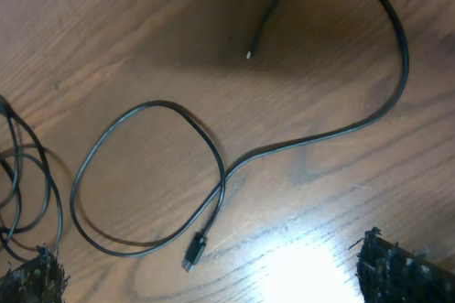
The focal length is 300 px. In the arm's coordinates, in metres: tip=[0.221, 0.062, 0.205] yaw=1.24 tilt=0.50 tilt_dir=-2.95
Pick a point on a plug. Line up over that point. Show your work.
Plug: at (198, 245)
Spot straight below the gripper: (257, 197)
Offset right in the image ≈ -0.062 m
Offset up in the image ≈ -0.052 m
Image right, in the arm's axes = (cos(yaw), sin(yaw)) = (cos(1.24), sin(1.24)) = (0.325, 0.946)
Image up, in the arm's axes = (-sin(yaw), cos(yaw)) = (-0.946, 0.325)
Move = offset right × image right + offset up × image up = -0.062 × (0.325, 0.946) + (-0.052) × (-0.946, 0.325) = (0.029, -0.076) m
Target = tip + move = (0.221, 0.062) + (0.029, -0.076) = (0.250, -0.014) m
Length of the move = √(0.029² + (-0.076)²) = 0.081 m
Lined up before the move (within 0.02 m)? 0.081 ≥ 0.02, so no
